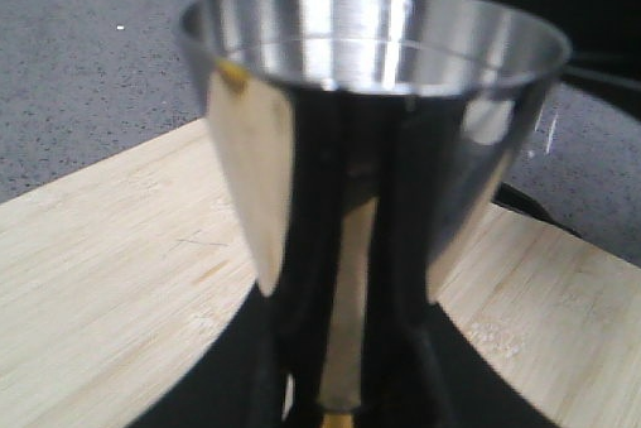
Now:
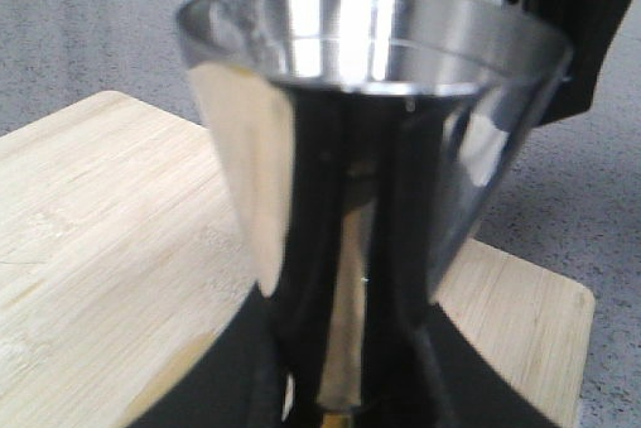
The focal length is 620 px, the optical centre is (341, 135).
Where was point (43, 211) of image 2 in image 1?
[222, 197]
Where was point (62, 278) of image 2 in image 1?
[242, 262]
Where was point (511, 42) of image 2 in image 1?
moved
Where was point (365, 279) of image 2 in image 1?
moved
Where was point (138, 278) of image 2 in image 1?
hidden
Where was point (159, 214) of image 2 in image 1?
hidden
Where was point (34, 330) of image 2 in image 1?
[221, 307]
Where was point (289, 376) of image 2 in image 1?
on the gripper
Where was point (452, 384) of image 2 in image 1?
on the gripper
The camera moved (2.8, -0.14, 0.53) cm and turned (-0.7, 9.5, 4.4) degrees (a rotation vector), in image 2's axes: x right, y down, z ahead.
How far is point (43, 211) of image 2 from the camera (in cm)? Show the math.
In image 1: (222, 197)
Lens distortion: small
Corrected for the turn = (222, 197) rotated by (0.7, -9.5, -4.4) degrees = (116, 205)
Shift in x = 116 − 43 = 73 px
Pixels from centre = 116 − 341 = -225 px
Depth = (focal length × move right − pixels from centre × move ahead) ÷ shift = (620 × 2.8 − (-225) × 0.53) ÷ 73 = (1736 − (-119.25)) ÷ 73 = 1855.25 ÷ 73 = 25.4 cm
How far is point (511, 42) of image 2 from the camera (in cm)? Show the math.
In image 1: it moved, so can't triangulate
Depth ≈ 10.9 cm
